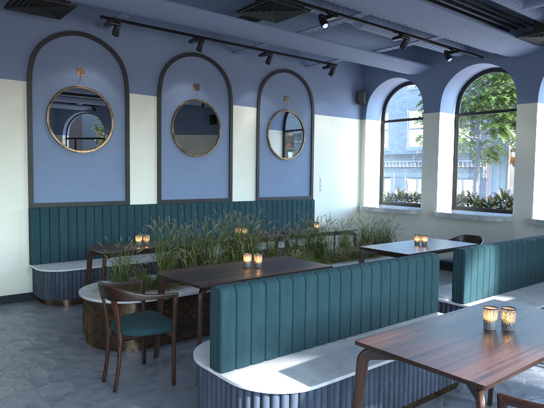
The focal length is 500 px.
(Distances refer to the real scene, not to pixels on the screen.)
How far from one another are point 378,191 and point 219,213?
383 cm

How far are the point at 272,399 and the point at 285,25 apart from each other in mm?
6379

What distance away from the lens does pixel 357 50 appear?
24.5 ft

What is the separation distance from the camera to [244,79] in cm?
807

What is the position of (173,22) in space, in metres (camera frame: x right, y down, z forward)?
(-1.17, -2.16, 5.96)

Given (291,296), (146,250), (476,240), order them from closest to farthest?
(291,296) < (146,250) < (476,240)

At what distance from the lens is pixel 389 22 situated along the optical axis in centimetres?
684

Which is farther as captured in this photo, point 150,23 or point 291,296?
point 150,23

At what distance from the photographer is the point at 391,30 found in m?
6.47

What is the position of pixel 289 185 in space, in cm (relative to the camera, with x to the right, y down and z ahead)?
(30, -32, 879)

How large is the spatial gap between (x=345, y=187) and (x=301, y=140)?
145cm

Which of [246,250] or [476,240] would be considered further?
[476,240]

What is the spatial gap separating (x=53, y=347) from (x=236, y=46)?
5274mm

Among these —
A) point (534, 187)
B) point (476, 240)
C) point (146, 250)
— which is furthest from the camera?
point (534, 187)

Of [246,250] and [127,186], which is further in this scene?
[127,186]

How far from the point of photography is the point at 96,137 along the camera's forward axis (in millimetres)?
6604

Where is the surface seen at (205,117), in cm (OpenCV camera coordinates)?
(-101, -132, 764)

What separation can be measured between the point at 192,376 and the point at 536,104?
6.28m

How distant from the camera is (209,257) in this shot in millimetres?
5323

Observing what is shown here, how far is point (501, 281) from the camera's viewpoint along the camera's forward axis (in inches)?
195

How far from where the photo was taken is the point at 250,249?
18.6 ft

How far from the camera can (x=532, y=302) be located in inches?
183

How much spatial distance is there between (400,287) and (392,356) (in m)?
1.57
